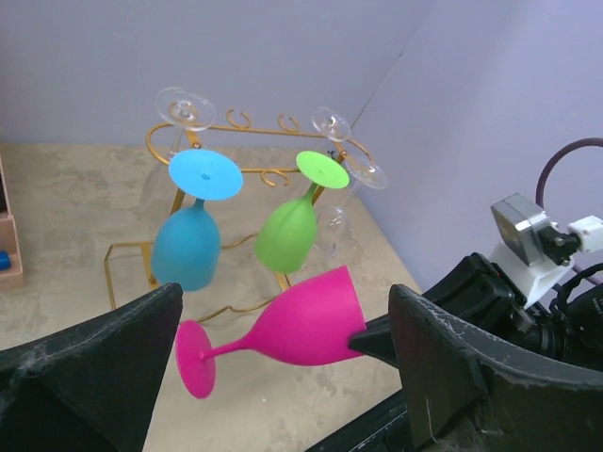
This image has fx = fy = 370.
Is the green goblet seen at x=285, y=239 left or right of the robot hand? left
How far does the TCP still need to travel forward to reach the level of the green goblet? 25.3 centimetres
